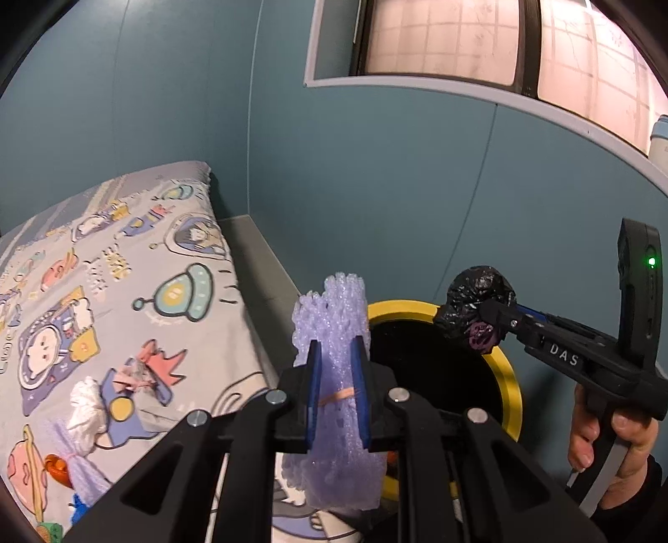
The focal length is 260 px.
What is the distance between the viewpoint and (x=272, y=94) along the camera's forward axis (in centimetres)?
92.8

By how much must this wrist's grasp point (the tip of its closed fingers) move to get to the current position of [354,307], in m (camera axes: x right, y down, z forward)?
(0.011, -0.022, 0.009)

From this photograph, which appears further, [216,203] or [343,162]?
[216,203]

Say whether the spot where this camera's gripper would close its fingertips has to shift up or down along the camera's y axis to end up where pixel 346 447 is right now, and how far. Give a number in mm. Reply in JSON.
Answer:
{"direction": "down", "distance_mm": 36}

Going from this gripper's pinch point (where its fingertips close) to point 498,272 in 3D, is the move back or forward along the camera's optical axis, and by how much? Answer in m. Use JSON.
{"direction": "forward", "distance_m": 0.061}

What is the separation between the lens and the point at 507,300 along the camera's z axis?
0.18 meters

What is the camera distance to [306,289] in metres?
1.07

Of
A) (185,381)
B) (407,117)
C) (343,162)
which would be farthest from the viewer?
(343,162)

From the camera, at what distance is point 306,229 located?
0.94 m

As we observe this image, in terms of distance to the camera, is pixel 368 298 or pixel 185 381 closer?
pixel 185 381

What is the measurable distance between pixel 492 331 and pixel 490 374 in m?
0.18

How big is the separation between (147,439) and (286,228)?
39.51 inches

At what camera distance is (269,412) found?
71 mm

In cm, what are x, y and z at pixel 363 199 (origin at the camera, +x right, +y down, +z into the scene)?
(7.1, -20.6, 60.4)

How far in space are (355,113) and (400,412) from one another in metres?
0.65

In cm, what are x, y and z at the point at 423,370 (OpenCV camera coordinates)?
(14.6, 14.2, 38.7)

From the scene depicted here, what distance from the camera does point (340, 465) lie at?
3.63 inches

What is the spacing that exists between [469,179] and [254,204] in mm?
1432

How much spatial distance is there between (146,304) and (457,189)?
1.902 feet

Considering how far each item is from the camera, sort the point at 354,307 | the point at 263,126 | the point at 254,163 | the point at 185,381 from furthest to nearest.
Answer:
the point at 254,163 > the point at 263,126 > the point at 185,381 > the point at 354,307

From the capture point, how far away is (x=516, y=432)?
21.5 cm

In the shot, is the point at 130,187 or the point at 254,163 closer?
the point at 130,187

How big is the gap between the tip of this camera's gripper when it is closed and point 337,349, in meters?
0.007

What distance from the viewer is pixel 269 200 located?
123.4cm

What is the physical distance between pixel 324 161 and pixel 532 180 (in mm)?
588

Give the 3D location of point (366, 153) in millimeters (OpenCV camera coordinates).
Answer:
(75, -305, 543)

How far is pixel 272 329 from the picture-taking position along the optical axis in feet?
3.22
